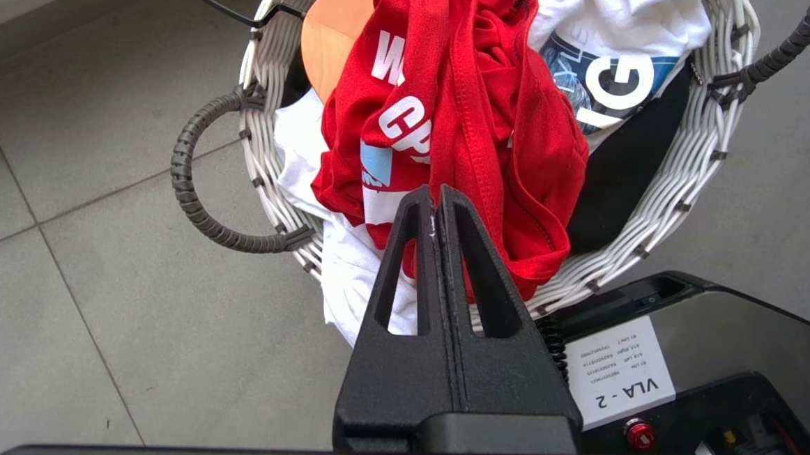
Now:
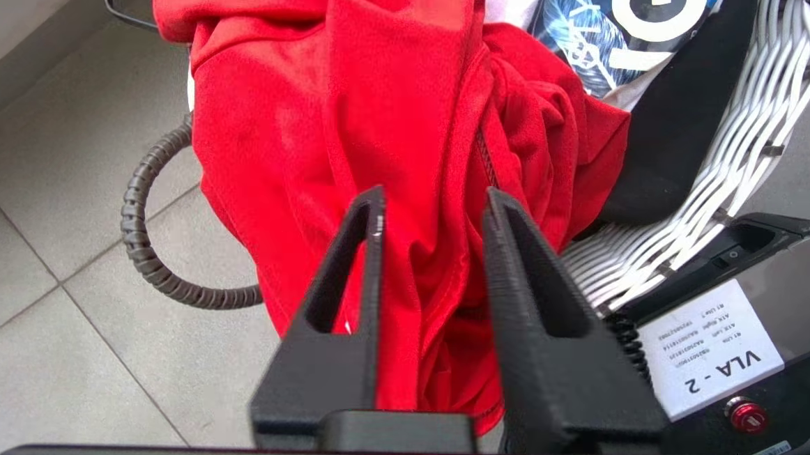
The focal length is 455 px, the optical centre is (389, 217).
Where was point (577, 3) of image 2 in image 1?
[560, 68]
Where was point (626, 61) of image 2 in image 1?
[588, 118]
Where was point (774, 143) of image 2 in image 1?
[684, 201]
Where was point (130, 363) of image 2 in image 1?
[88, 315]
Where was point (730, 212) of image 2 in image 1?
[647, 248]
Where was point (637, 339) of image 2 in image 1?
[563, 350]
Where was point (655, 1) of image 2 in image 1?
[617, 79]
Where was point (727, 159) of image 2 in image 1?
[652, 210]
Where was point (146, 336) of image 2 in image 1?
[111, 291]
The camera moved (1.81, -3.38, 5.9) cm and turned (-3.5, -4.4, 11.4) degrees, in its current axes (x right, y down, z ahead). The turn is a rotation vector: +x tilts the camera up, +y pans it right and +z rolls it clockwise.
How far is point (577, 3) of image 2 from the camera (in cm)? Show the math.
Same point in image 1: (560, 68)
Lens distortion: small
Corrected for the turn = (560, 68) rotated by (3.5, 4.4, -11.4) degrees = (568, -5)
Shift in x = 568 - 577 = -9 px, too small to triangulate
Estimated depth ≈ 25.1 cm
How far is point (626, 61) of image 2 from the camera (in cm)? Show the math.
Same point in image 1: (588, 118)
Lens distortion: small
Corrected for the turn = (588, 118) rotated by (3.5, 4.4, -11.4) degrees = (607, 41)
Shift in y = 41 - 61 = -20 px
Pixels from centre = 41 - 217 = -176 px
Depth = (focal length * move down - pixels from centre * move ahead) / shift = (455 * (-3.38) - (-176) * 5.9) / (-20) = (-1537.9 - (-1038.4)) / (-20) = -499.5 / (-20) = 25.0 cm
